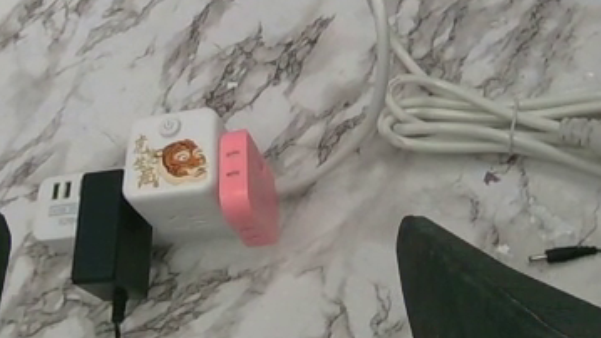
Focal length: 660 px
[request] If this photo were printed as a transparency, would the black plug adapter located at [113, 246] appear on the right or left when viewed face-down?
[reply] right
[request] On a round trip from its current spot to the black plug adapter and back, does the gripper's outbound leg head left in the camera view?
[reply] yes
